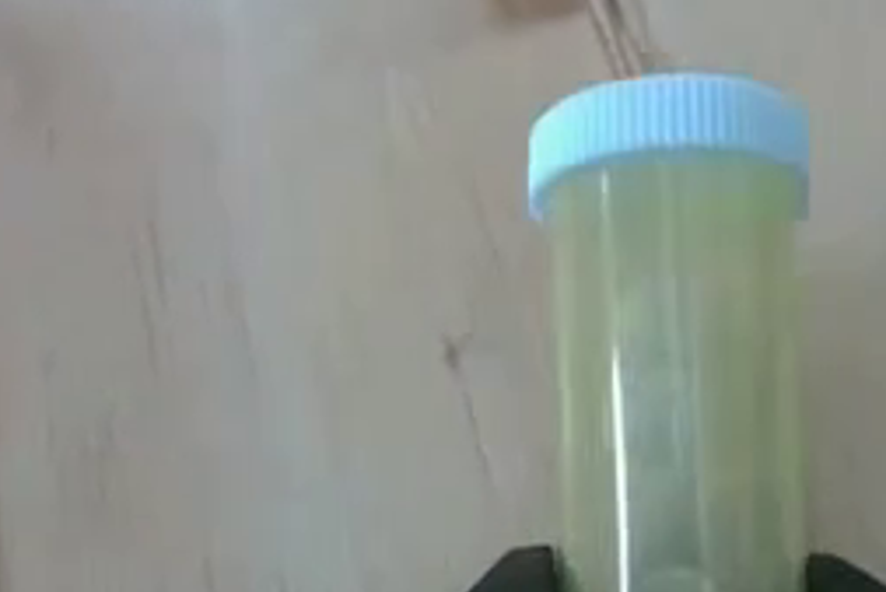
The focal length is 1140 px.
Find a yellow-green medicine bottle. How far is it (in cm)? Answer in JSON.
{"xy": [667, 152], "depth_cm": 9.7}
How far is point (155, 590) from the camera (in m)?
0.117
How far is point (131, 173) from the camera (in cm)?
13.9
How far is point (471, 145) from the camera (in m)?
0.141
